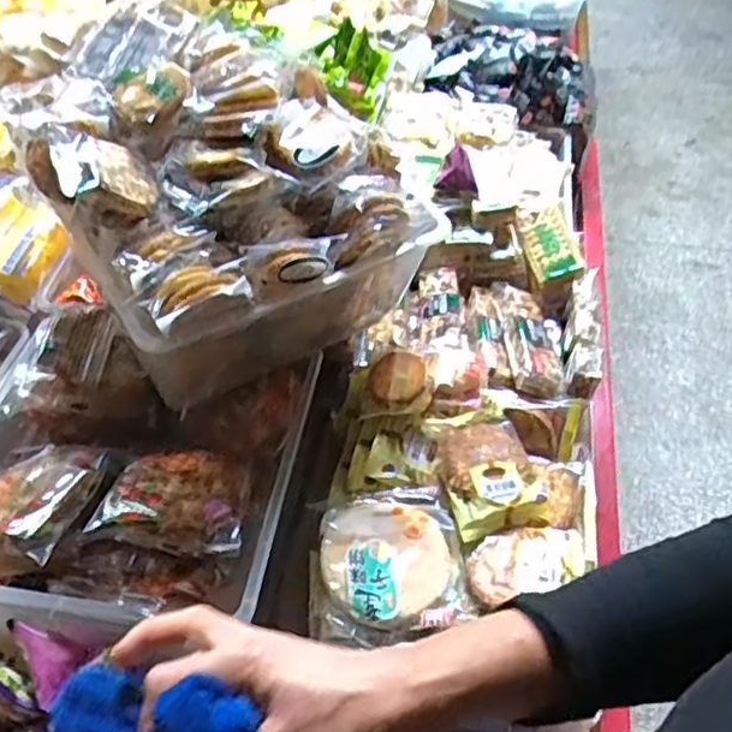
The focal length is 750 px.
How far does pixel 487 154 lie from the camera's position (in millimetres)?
991

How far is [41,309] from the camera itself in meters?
0.80

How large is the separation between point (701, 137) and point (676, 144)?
0.12m

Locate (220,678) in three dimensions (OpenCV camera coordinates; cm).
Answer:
(-6.8, 14.7, 35.6)

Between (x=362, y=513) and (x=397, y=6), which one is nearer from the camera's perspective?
(x=362, y=513)

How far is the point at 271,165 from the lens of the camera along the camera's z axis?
578mm

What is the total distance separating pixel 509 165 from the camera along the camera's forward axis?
1.00 meters

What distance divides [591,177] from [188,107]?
2.628 ft

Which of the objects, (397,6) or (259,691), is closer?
(259,691)

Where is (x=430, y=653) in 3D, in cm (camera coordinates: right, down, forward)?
(3.2, 14.2, 37.3)

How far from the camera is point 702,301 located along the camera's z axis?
6.457ft

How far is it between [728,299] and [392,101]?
128.8 centimetres

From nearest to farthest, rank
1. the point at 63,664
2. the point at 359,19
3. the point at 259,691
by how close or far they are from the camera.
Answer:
the point at 259,691 → the point at 63,664 → the point at 359,19

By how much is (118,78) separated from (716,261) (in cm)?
187.0

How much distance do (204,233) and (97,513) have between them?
0.809ft

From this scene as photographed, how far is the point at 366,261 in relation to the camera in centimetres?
62.8

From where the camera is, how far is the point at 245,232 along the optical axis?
0.59 m

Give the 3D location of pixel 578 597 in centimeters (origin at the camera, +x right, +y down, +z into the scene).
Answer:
(11.1, 12.1, 39.5)

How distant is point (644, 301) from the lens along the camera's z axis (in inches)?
77.24

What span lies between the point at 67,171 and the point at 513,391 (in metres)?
0.47

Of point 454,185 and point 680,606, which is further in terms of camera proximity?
point 454,185

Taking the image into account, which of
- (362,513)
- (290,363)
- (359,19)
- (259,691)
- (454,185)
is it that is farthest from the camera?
(359,19)

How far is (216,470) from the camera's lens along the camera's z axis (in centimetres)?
64.6
